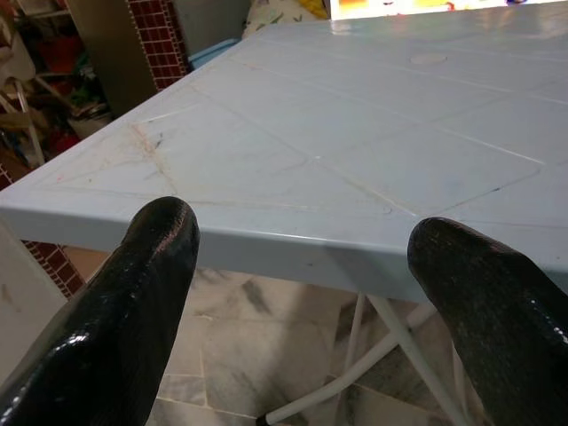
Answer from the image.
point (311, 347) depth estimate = 93.2 centimetres
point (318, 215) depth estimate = 24.5 centimetres
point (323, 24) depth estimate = 81.1 centimetres
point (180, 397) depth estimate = 89.7 centimetres
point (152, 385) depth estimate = 7.0 centimetres
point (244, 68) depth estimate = 59.4 centimetres
